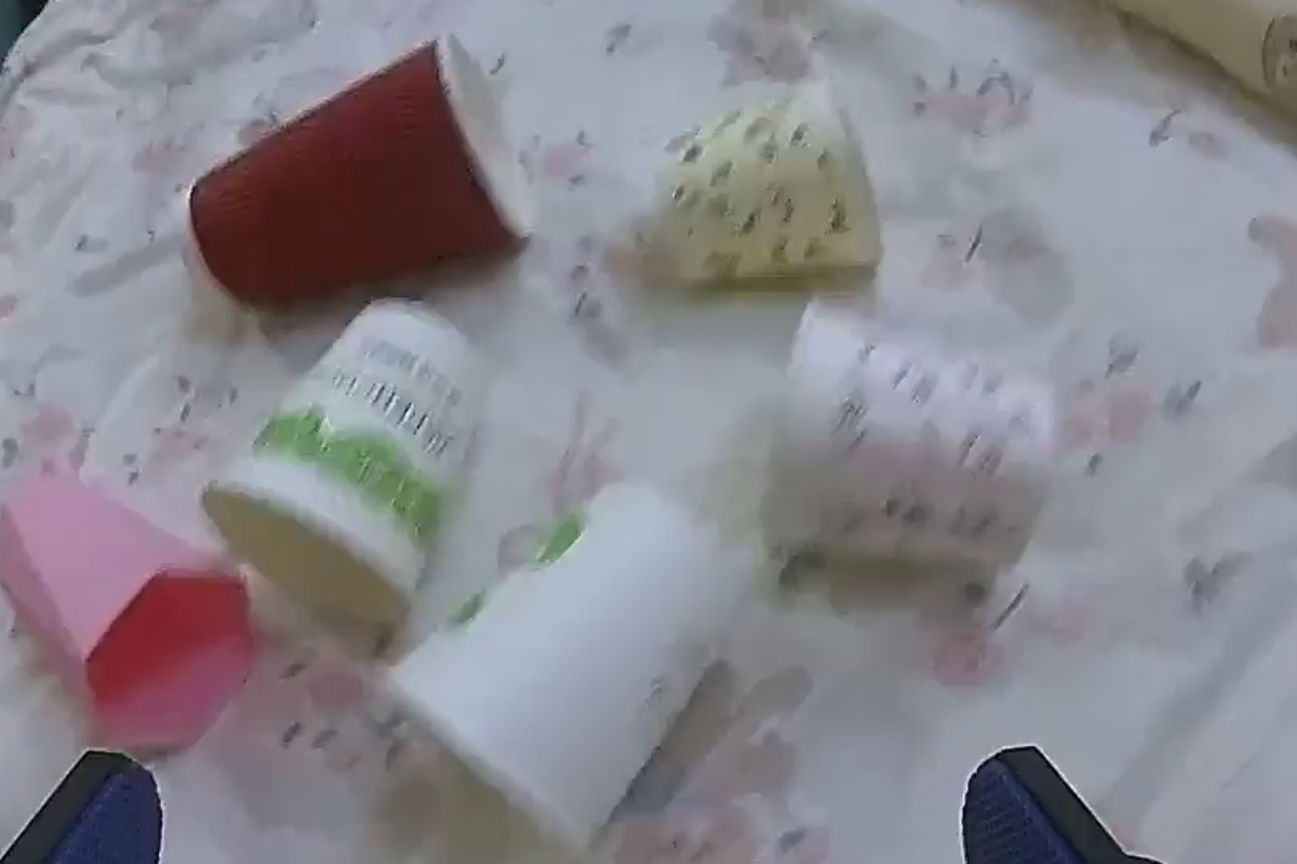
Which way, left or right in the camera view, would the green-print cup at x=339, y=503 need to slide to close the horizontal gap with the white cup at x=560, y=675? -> right
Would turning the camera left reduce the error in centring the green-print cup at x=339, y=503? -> yes
